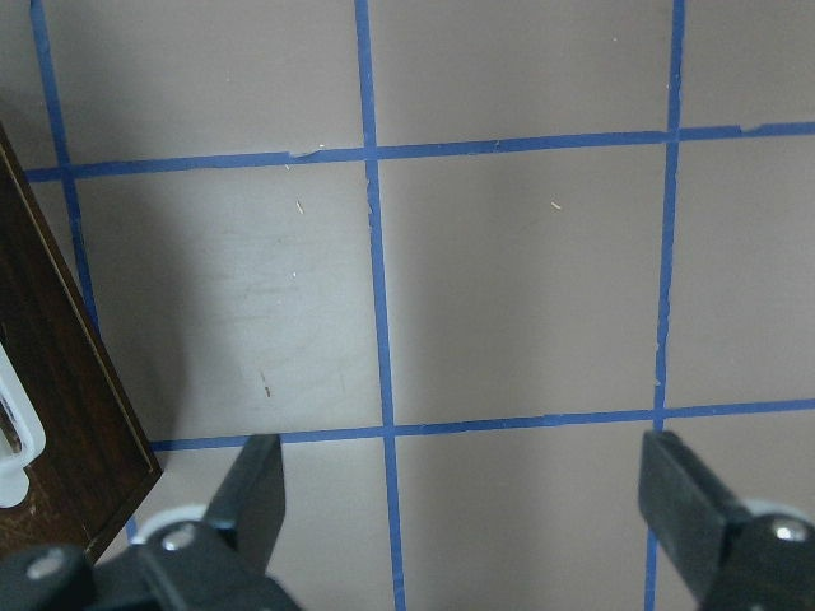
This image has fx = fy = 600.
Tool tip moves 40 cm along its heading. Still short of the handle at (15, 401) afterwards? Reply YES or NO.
NO

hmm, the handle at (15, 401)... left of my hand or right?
That's left.

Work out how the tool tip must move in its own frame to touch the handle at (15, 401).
Shift 24.1 cm left, 5.2 cm down and 16.2 cm forward.

